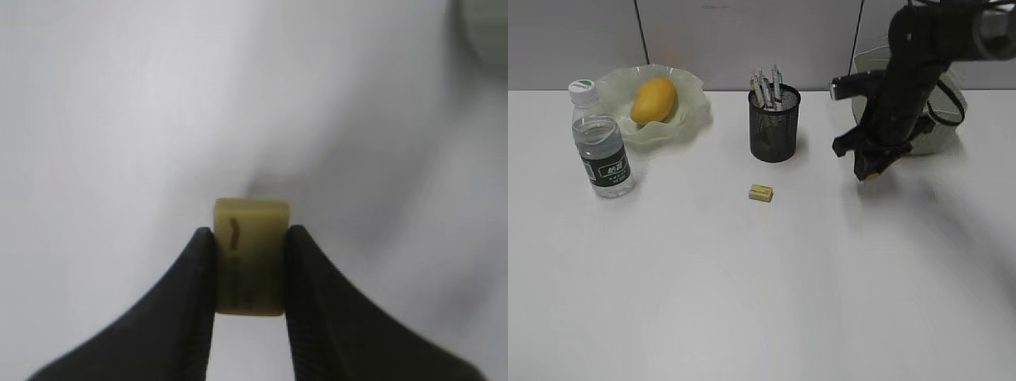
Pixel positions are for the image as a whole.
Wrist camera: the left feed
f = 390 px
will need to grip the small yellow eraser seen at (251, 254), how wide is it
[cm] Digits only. 1.8
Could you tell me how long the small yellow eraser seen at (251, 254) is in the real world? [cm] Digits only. 3.3
